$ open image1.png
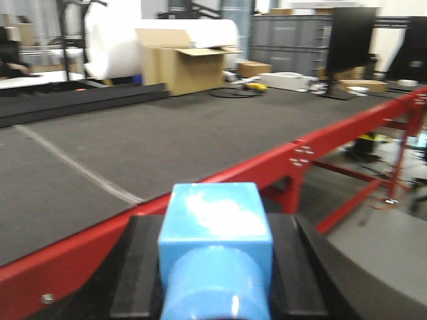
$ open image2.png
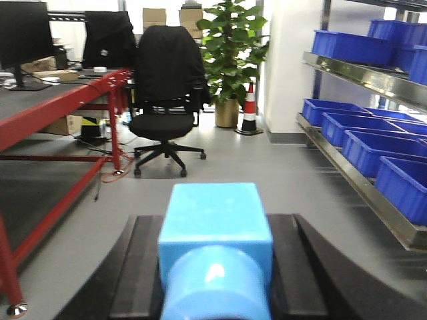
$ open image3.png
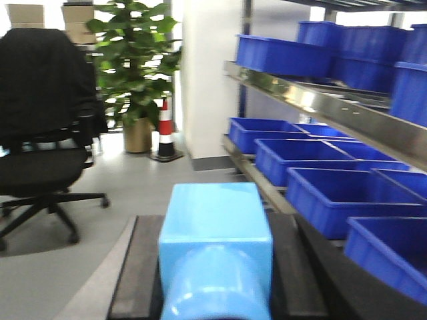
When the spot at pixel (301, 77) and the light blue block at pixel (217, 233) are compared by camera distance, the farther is the spot at pixel (301, 77).
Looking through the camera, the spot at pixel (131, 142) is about 2806 mm away.
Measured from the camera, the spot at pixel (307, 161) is 1631 mm away.
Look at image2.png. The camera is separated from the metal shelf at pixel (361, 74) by 1735 mm.
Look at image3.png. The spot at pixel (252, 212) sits 101 mm from the camera.
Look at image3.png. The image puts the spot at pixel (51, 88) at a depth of 1885 mm.
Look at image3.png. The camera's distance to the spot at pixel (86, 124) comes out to 1832 mm.
